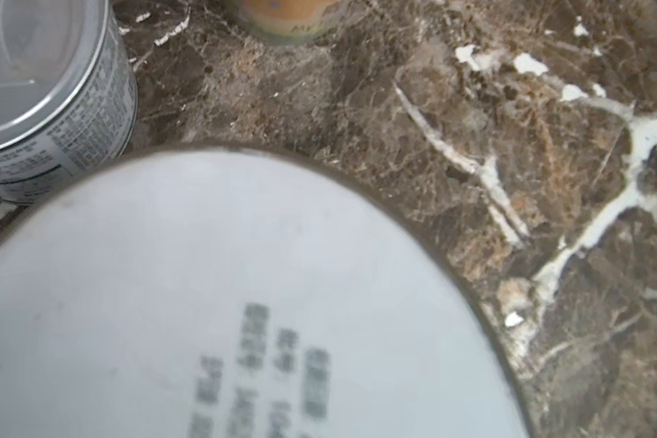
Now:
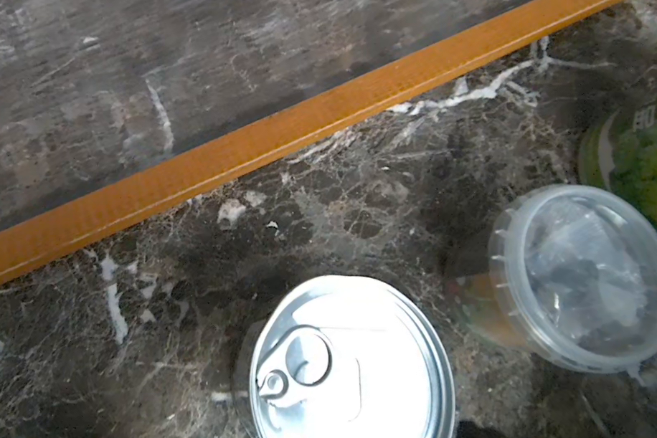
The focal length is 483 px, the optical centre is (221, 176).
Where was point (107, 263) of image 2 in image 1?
out of view
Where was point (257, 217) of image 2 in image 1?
out of view
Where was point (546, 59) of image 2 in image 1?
out of view
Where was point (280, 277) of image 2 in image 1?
hidden
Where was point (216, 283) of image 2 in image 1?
out of view
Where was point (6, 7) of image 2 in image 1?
out of view
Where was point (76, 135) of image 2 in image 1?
out of view
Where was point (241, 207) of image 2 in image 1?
out of view
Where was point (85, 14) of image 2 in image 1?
out of view
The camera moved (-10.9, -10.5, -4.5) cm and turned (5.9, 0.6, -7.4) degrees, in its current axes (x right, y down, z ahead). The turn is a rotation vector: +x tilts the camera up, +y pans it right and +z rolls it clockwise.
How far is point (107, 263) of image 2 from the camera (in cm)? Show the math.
Match in image 1: out of view, so can't triangulate
Estimated depth ≈ 23.8 cm
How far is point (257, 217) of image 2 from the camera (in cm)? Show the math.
Match in image 1: out of view, so can't triangulate
Estimated depth ≈ 25.1 cm
